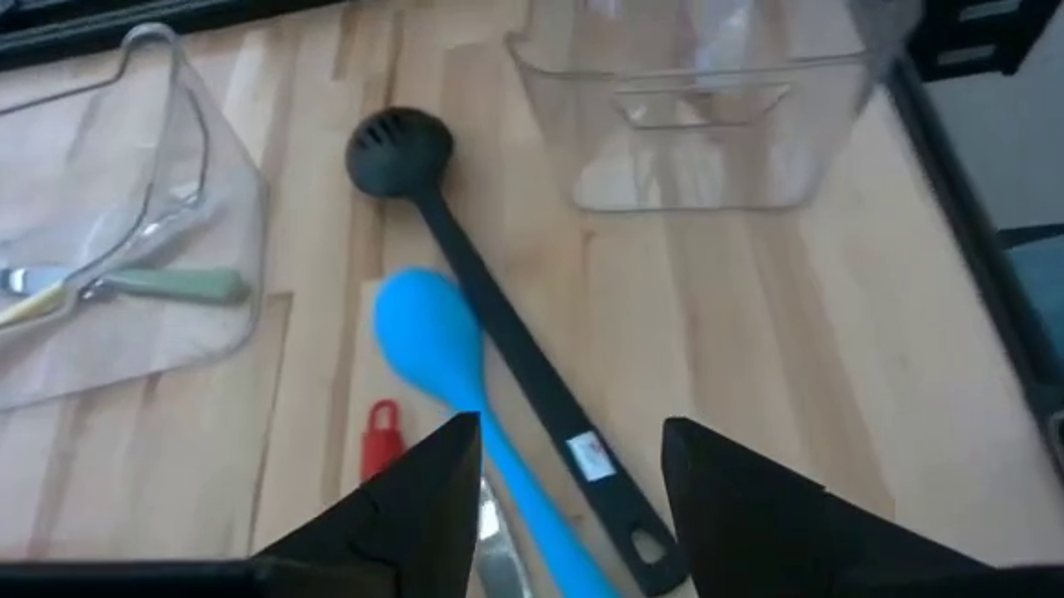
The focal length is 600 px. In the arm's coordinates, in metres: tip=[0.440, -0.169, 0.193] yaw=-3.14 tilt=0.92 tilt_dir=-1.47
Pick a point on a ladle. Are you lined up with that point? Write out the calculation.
Ladle: pixel (514, 367)
Where the gripper would land, going straight down: (595, 591)
Offset right in the image ≈ -0.034 m
Offset up in the image ≈ 0.107 m
Image right, in the arm's axes = (cos(yaw), sin(yaw)) = (cos(-3.14), sin(-3.14)) = (-1.000, -0.002)
Image up, in the arm's axes = (-sin(yaw), cos(yaw)) = (0.002, -1.000)
Move = offset right * image right + offset up * image up = -0.034 * (-1.000, -0.002) + 0.107 * (0.002, -1.000) = (0.034, -0.107) m
Goal = tip + move = (0.440, -0.169) + (0.034, -0.107) = (0.474, -0.276) m
Distance to move = sqrt(0.034^2 + (-0.107)^2) = 0.112 m
Lined up (within 0.02 m)? 0.112 >= 0.02, so no
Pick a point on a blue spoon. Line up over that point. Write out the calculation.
Blue spoon: pixel (450, 367)
Where the gripper would land, going straight down: (595, 591)
Offset right in the image ≈ -0.068 m
Offset up in the image ≈ 0.111 m
Image right, in the arm's axes = (cos(yaw), sin(yaw)) = (cos(-3.14), sin(-3.14)) = (-1.000, -0.002)
Image up, in the arm's axes = (-sin(yaw), cos(yaw)) = (0.002, -1.000)
Move = offset right * image right + offset up * image up = -0.068 * (-1.000, -0.002) + 0.111 * (0.002, -1.000) = (0.068, -0.111) m
Goal = tip + move = (0.440, -0.169) + (0.068, -0.111) = (0.508, -0.280) m
Distance to move = sqrt(0.068^2 + (-0.111)^2) = 0.130 m
Already lined up (within 0.02 m)? 0.130 >= 0.02, so no
